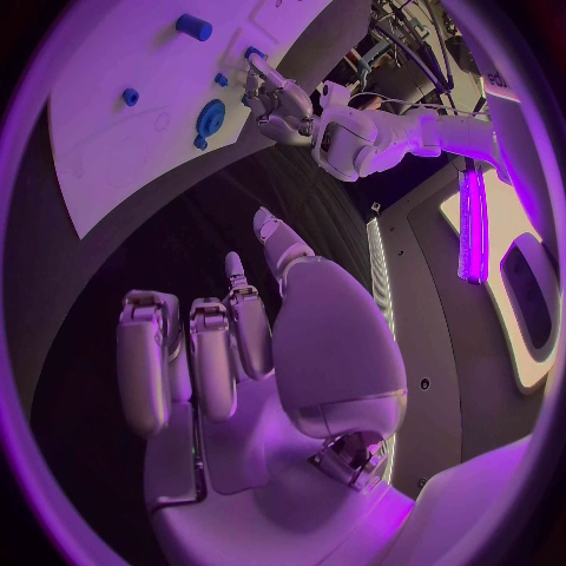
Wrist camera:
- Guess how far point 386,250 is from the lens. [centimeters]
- About 200.6 centimeters.
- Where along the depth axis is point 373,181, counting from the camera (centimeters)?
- About 227.2 centimeters.
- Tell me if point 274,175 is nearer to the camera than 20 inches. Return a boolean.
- False
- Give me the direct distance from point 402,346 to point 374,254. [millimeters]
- About 1330 millimeters.
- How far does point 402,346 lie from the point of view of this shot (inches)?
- About 46.9 inches.
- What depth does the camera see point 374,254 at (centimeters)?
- About 217.9 centimeters.
